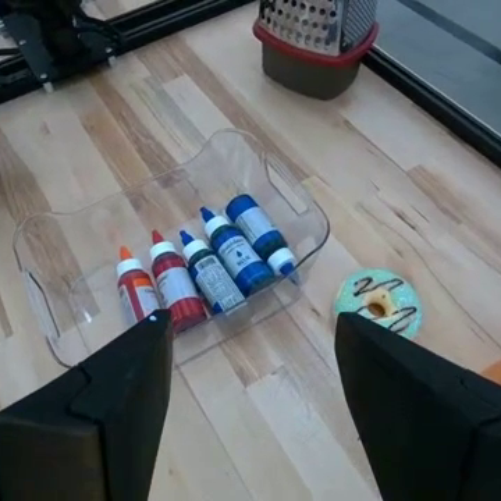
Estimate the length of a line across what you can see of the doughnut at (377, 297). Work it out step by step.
Actual span ≈ 7.7 cm
Edges: (342, 285), (421, 312)
Span in pixels = √((421 − 342)² + (312 − 285)²) = 83 px
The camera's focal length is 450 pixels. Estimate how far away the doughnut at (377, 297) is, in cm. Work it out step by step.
Distance = focal length × actual span ÷ span in pixels = 450 × 7.7 ÷ 83 = 41.7 cm
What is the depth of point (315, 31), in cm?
55.0
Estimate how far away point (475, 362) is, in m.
0.427
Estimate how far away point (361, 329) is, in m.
0.092
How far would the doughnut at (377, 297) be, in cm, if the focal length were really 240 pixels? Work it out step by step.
Distance = focal length × actual span ÷ span in pixels = 240 × 7.7 ÷ 83 = 22.3 cm
